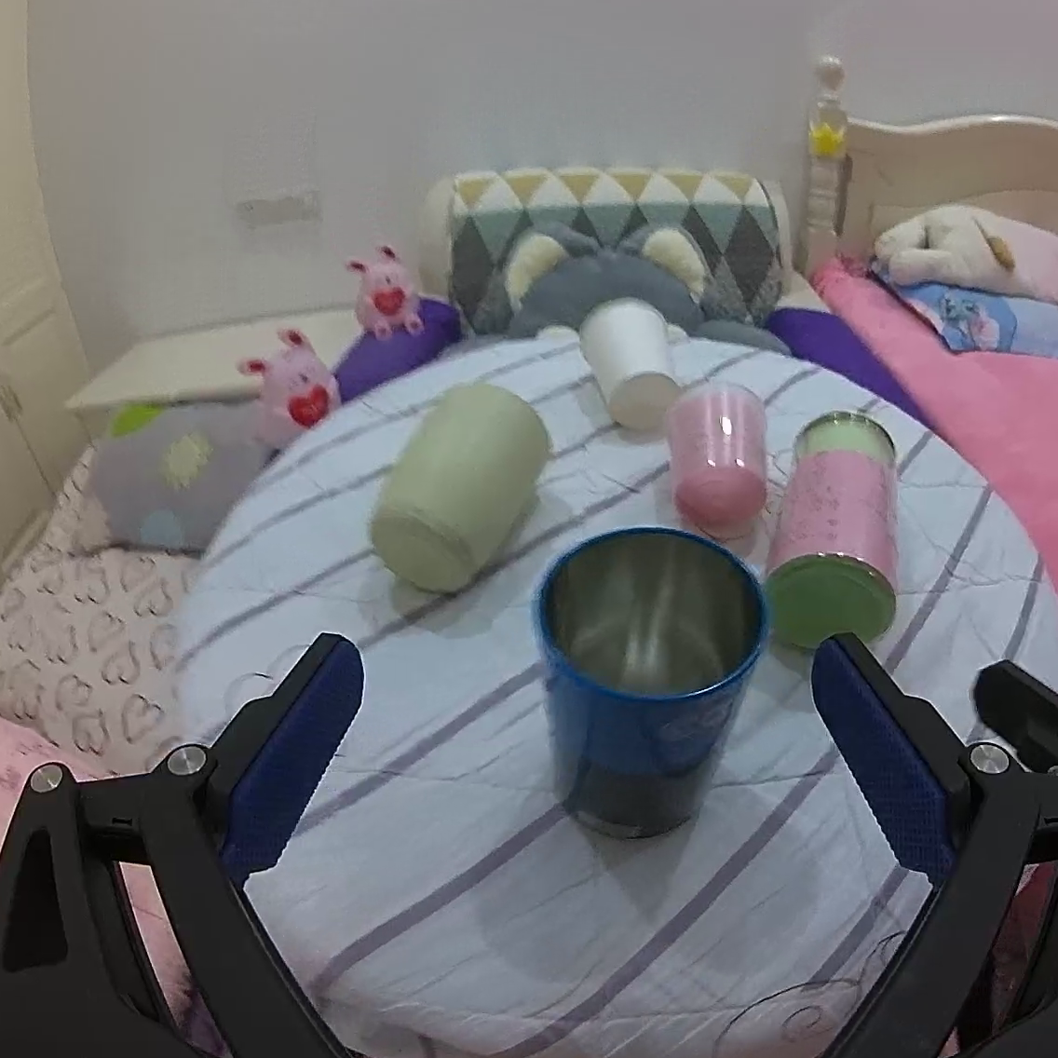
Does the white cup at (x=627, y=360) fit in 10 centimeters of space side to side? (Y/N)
Y
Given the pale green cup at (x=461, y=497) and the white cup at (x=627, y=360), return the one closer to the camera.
The pale green cup is nearer.
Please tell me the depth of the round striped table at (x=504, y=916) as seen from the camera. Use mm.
Estimated at 160 millimeters.
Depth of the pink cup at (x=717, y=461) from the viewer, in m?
About 0.303 meters from the camera.
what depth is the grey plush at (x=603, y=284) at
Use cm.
93.1 centimeters, roughly.
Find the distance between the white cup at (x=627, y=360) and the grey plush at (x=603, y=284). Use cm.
Best guess: 58.5 centimeters.
